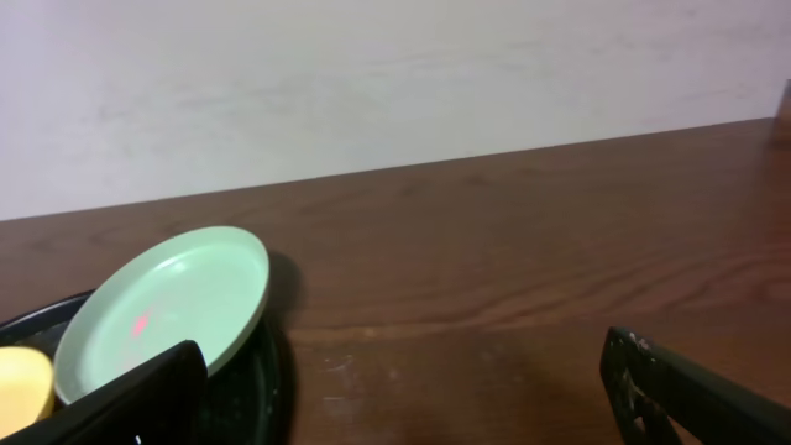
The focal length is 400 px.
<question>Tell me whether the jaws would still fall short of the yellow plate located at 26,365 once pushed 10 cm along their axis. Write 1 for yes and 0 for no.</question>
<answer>1</answer>
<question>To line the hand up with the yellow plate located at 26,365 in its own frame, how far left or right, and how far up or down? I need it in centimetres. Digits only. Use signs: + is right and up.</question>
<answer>(-30.4, -17.5)</answer>
